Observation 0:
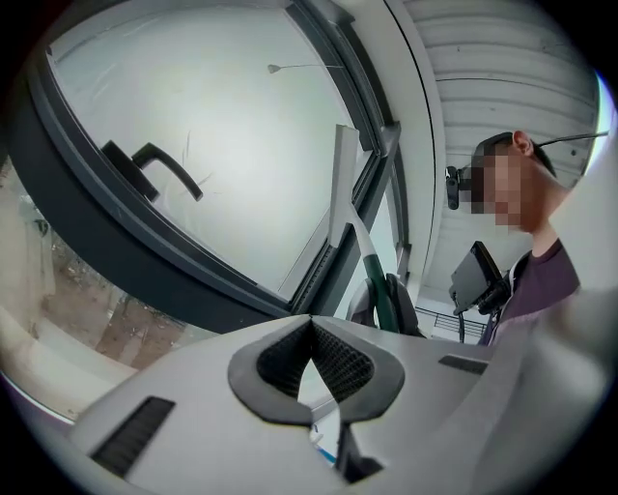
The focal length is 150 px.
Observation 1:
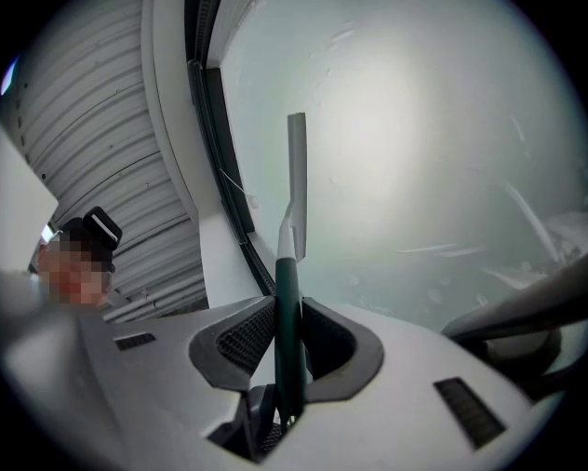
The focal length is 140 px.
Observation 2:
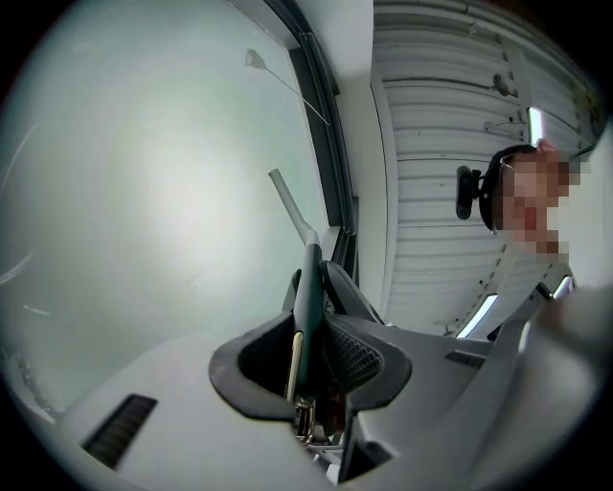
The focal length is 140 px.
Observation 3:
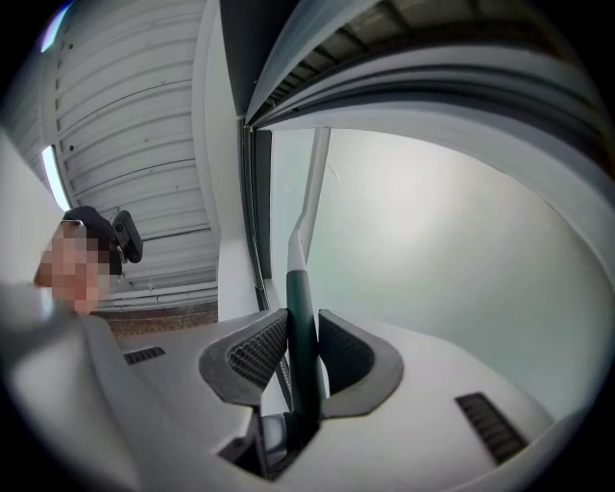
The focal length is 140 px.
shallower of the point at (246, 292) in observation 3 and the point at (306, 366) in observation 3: the point at (306, 366) in observation 3
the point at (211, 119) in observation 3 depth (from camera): 749 millimeters
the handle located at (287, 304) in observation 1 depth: 100 millimeters
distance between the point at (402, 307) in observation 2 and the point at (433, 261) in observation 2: 964 millimeters
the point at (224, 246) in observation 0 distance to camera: 274 millimeters
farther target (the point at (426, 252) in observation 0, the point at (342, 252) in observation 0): the point at (426, 252) in observation 0
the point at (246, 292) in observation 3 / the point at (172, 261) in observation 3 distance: 1589 millimeters
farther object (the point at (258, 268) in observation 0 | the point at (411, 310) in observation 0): the point at (258, 268) in observation 0
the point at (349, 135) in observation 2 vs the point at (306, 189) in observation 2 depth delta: 539 millimeters
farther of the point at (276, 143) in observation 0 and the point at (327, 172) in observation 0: the point at (327, 172) in observation 0
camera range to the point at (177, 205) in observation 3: 1215 millimeters
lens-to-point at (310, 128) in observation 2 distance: 450 millimeters
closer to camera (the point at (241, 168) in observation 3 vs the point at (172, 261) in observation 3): the point at (241, 168) in observation 3
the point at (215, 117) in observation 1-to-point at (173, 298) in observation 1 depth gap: 988 millimeters
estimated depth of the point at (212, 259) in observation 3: 1813 millimeters
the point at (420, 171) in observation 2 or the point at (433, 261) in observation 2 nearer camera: the point at (420, 171) in observation 2
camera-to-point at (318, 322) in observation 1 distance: 79 millimeters
